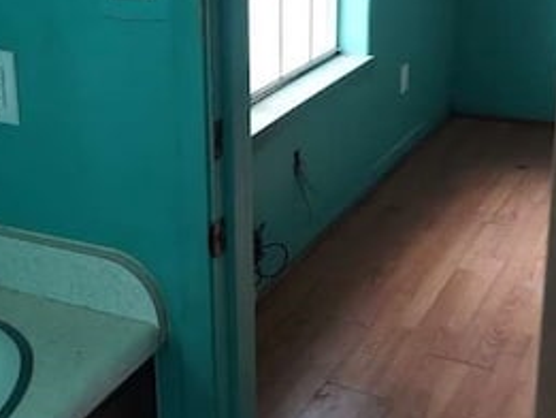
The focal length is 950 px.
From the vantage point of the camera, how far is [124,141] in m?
1.37

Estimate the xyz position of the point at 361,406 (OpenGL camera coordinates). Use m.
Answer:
(0.22, -0.52, -2.62)

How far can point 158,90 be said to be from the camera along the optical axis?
1315 millimetres

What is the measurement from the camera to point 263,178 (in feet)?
10.1

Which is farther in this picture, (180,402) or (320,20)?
(320,20)

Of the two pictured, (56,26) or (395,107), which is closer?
(56,26)

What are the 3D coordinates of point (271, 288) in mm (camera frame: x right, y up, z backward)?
(-24, -263, -3215)

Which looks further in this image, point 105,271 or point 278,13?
point 278,13

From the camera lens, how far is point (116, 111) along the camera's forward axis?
1355mm

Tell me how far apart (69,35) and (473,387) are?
1.76 m

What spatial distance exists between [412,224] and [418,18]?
1.08 m

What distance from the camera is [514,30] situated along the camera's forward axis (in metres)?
4.71

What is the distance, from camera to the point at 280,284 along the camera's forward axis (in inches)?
128

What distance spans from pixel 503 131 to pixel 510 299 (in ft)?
5.84

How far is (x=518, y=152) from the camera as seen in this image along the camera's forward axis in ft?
14.7

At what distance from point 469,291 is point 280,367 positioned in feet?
2.57

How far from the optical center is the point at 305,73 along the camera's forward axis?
349cm

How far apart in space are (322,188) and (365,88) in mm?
485

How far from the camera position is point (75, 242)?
147 cm

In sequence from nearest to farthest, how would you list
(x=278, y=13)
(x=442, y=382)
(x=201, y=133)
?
1. (x=201, y=133)
2. (x=442, y=382)
3. (x=278, y=13)

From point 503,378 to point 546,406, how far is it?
231cm

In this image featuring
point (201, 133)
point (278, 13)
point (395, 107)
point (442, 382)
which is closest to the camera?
point (201, 133)

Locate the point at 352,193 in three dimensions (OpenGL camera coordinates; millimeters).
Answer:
(296, 68, -3860)
